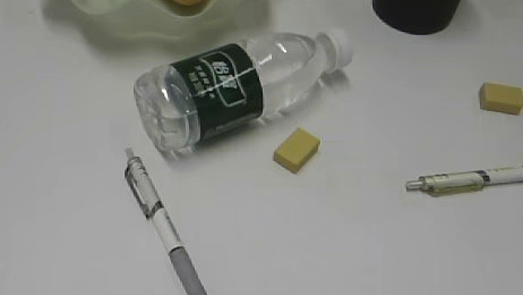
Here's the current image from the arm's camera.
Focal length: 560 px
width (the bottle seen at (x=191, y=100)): 5.6cm
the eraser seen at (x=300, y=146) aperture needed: 2.3cm
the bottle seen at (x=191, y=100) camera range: 38.3cm
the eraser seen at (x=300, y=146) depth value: 42.0cm
